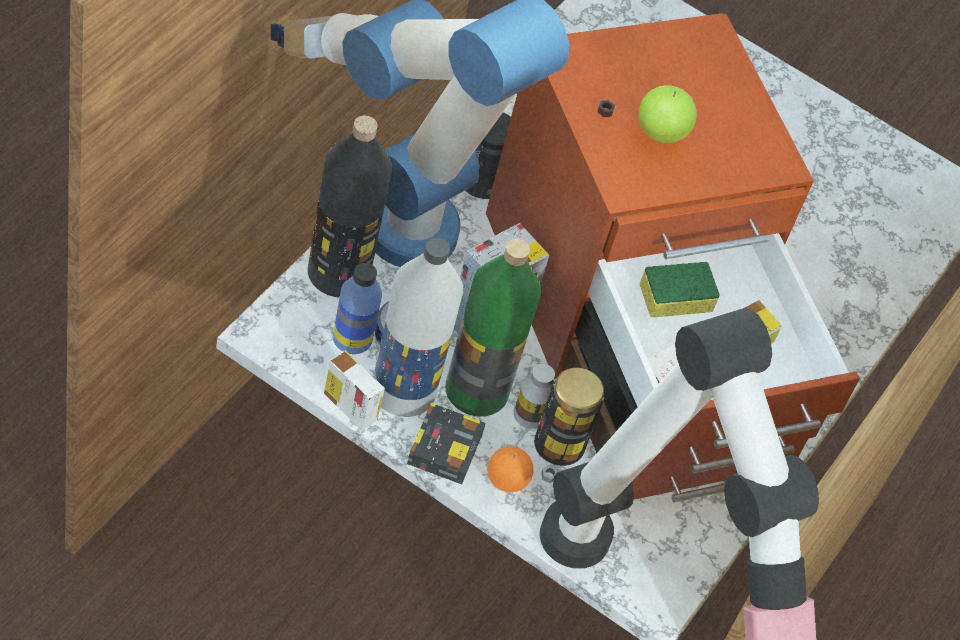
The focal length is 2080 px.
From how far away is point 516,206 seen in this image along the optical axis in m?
2.88

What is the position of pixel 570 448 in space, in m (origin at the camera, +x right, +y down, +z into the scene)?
(0.119, 0.168, 2.725)

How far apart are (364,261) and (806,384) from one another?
632 millimetres

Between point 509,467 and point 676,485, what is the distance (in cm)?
22.2

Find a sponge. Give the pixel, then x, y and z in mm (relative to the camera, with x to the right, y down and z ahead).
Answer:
[679,289], at (258, -39, 2687)

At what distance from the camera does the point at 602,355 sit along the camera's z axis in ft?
8.86

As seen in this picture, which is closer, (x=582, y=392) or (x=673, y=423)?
(x=673, y=423)

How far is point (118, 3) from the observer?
8.347 feet

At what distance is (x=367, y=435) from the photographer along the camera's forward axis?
274.4 centimetres

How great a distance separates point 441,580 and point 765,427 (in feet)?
4.83

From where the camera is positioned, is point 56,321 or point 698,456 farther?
point 56,321

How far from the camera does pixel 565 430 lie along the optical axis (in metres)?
2.69

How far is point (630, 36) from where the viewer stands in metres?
2.75

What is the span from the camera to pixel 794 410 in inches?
102.89

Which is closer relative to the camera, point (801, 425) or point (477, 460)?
point (801, 425)

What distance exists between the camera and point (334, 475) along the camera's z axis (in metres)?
3.69

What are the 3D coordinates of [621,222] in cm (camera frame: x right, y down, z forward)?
(17.5, -12.0, 257.0)

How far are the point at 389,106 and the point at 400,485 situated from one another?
672 millimetres
